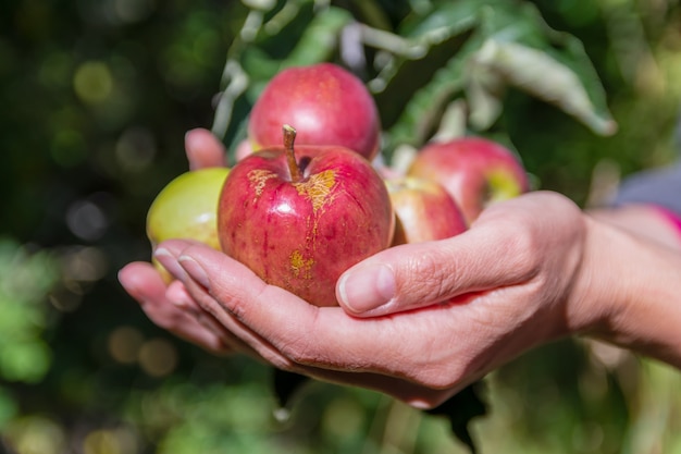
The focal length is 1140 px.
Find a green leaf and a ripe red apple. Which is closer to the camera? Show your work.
Green leaf: at (544, 81), depth: about 50.7 cm
Ripe red apple: at (305, 216), depth: about 41.9 cm
Comparison: 41.9 < 50.7
Closer: ripe red apple
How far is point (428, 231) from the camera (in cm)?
45.7
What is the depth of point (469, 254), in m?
0.423
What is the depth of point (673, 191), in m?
0.619
